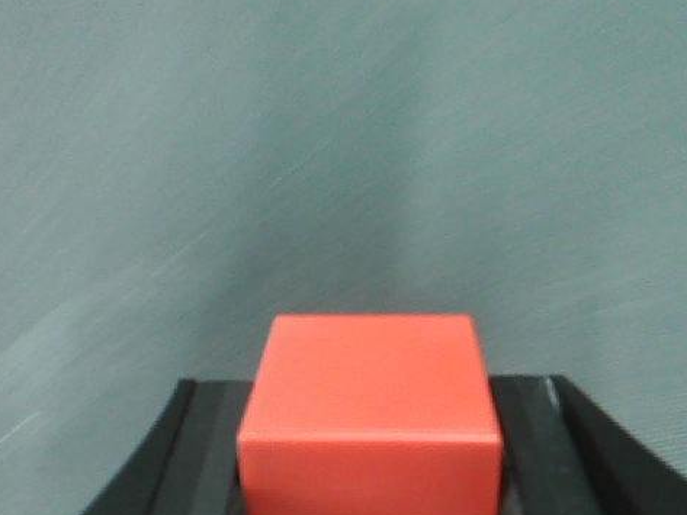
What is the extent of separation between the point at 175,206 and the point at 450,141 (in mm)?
96

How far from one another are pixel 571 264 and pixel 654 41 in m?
0.087

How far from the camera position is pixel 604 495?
0.084 metres

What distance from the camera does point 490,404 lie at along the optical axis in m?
0.095

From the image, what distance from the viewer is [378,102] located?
0.248m

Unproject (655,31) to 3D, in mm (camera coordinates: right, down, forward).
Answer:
(110, -80, 250)

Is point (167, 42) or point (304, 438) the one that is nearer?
point (304, 438)

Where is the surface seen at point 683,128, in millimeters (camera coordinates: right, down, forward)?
(116, -44, 242)

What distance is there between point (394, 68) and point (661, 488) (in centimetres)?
19.5

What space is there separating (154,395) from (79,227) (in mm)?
62

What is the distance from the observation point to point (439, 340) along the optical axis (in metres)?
0.107

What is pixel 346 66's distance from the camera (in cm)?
25.2

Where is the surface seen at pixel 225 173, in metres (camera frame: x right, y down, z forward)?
(-0.040, -0.029, 0.245)

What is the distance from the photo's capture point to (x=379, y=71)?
251mm

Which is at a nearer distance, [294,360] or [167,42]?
[294,360]

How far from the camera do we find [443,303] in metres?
0.234

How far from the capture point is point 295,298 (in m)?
0.236

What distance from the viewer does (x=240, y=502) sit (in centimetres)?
9.1

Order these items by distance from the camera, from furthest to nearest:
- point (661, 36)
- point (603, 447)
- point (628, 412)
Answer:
point (661, 36) → point (628, 412) → point (603, 447)

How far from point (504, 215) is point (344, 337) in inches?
5.61

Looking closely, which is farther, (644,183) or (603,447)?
(644,183)

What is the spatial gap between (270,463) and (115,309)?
160 mm

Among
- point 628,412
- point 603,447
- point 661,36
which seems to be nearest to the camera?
point 603,447
